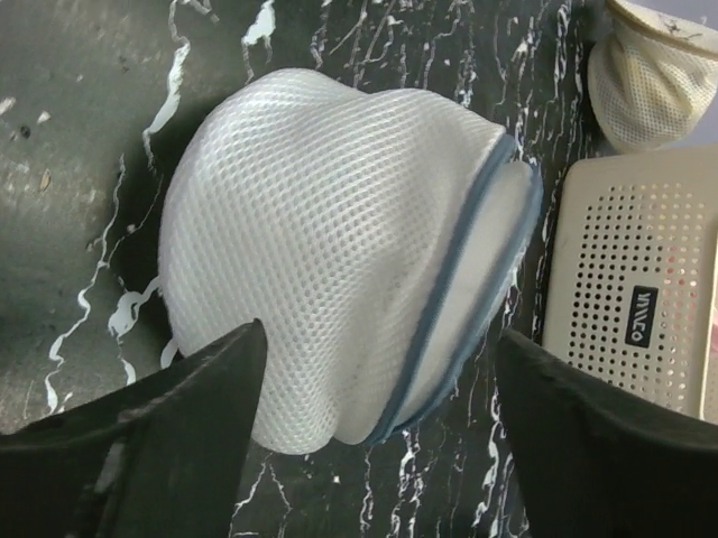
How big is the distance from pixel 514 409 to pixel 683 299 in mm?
389

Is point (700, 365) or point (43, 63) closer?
point (43, 63)

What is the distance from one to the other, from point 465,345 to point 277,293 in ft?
0.263

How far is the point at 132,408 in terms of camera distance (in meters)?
0.083

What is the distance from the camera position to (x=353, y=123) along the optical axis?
0.641 ft

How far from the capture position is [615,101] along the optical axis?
530 millimetres

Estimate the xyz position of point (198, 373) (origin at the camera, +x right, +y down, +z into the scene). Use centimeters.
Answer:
(-3.3, 2.1, 10.0)

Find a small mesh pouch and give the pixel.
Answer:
[657, 67]

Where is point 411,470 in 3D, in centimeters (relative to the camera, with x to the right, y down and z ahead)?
(4.1, 15.7, 37.4)

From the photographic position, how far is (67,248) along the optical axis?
0.663 feet

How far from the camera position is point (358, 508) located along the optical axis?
33.5 centimetres

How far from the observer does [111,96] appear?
21.0 cm

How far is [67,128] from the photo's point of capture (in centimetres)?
19.9

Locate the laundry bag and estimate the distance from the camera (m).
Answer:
[332, 235], 0.187 m

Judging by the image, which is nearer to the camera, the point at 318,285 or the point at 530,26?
the point at 318,285

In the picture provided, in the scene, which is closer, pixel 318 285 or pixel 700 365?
pixel 318 285

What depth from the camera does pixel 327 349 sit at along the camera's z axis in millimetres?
203

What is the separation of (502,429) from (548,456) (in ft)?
1.357

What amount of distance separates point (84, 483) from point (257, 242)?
133 millimetres
